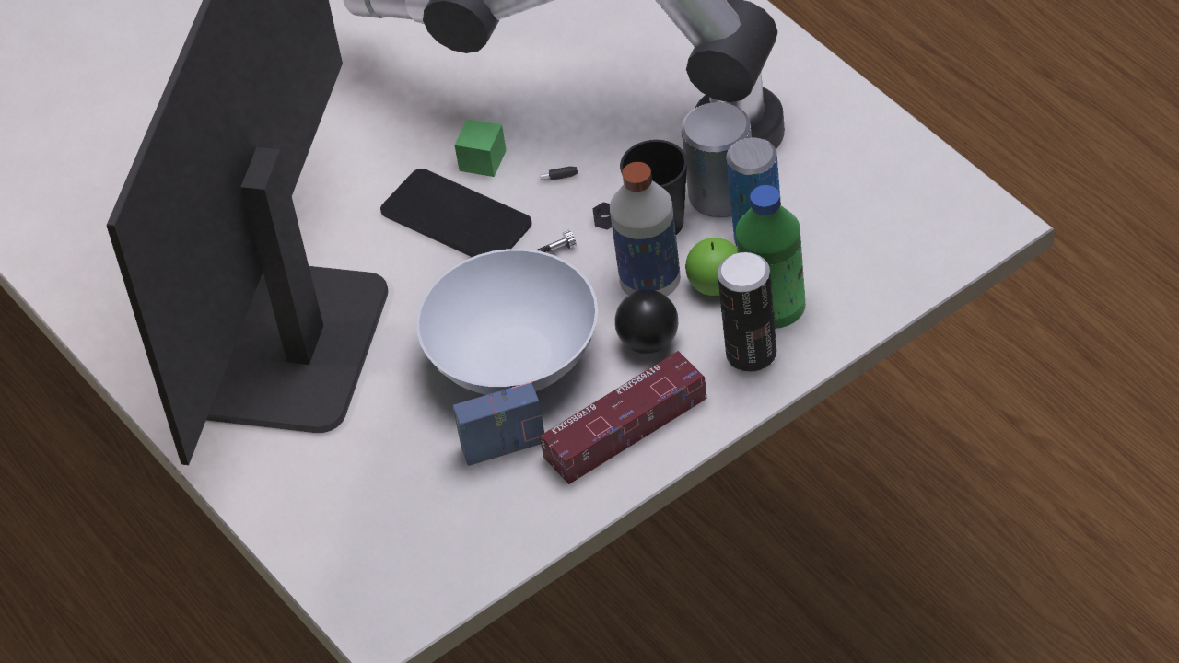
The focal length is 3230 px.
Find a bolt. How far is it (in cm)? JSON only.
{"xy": [561, 242], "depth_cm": 348.0}
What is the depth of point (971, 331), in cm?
430.6
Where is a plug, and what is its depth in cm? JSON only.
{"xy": [560, 173], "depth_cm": 355.1}
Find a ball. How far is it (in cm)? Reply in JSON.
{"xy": [647, 321], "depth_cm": 333.3}
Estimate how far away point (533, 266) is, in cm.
341.1
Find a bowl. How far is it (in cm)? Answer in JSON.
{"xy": [507, 319], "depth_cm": 342.3}
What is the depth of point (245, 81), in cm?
319.2
